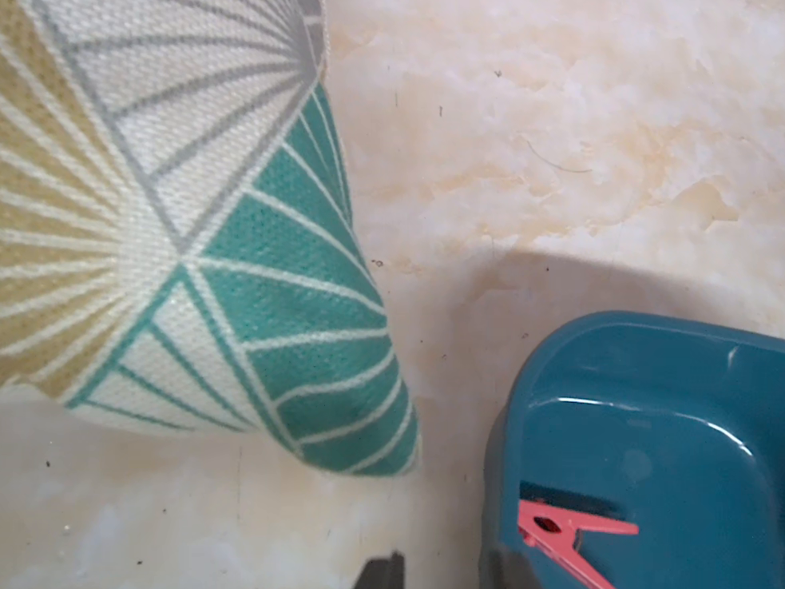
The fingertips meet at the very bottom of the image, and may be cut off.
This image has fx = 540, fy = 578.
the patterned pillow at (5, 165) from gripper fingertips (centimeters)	10.5
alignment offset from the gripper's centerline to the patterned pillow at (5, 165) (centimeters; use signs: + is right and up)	(-7.8, 6.1)
